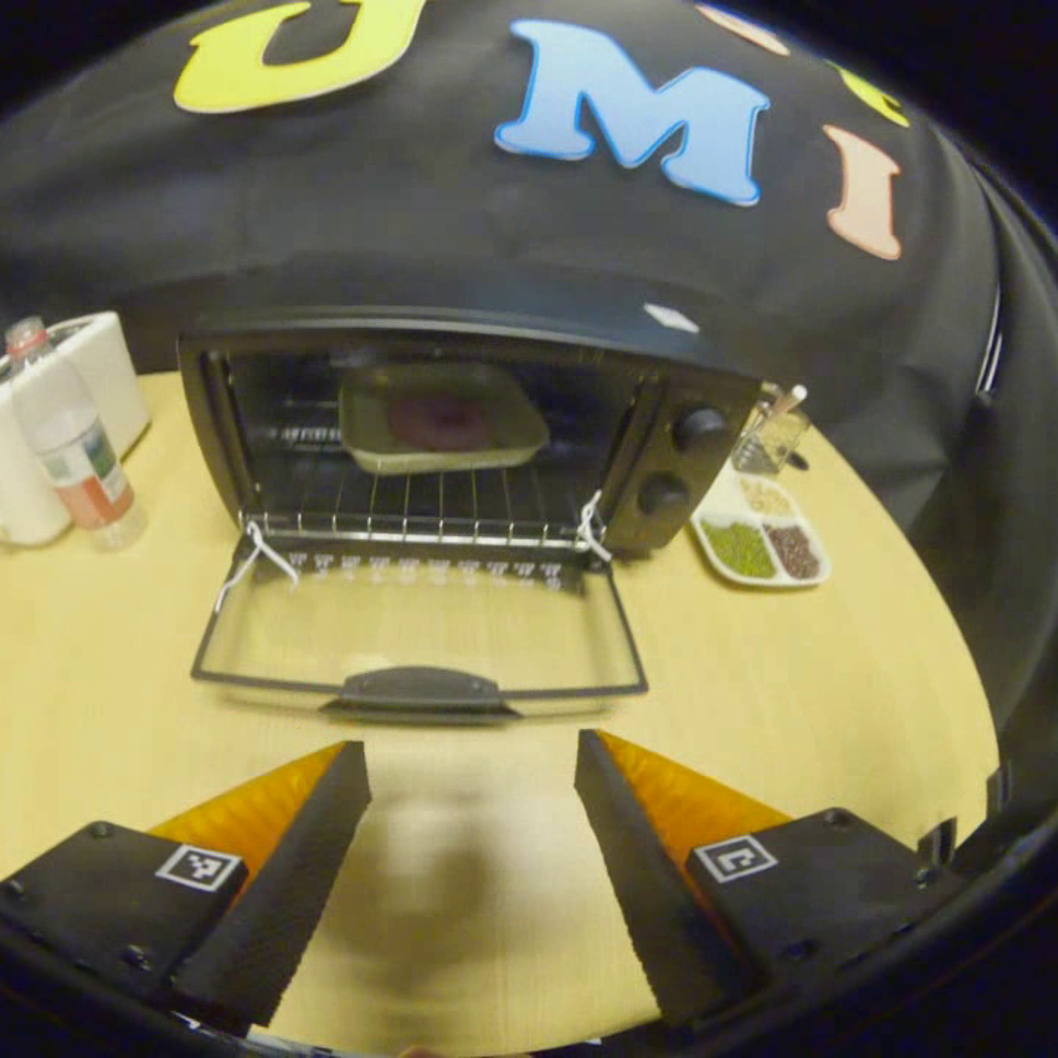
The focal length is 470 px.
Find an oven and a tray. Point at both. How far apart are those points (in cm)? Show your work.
Oven: pixel (416, 600), depth: about 33.1 cm
Tray: pixel (376, 445), depth: about 34.3 cm
Gap in the image plane: about 13.3 cm
Depth gap = 34.3 - 33.1 = 1.2 cm
Straight-line distance = sqrt(gap in the image plane^2 + depth gap^2) = sqrt(13.3^2 + 1.2^2) = 13.4 cm
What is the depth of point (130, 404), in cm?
39.9
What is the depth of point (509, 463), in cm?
35.4
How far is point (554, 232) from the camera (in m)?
0.42
